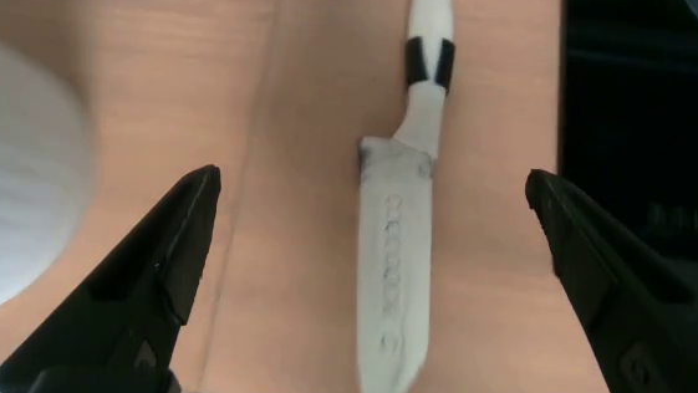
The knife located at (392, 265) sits 247mm from the camera.
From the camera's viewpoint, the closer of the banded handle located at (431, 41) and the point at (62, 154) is the point at (62, 154).
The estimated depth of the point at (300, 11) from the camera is 296mm.
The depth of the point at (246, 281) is 255mm.
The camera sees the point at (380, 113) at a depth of 279mm.
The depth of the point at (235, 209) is 264mm.
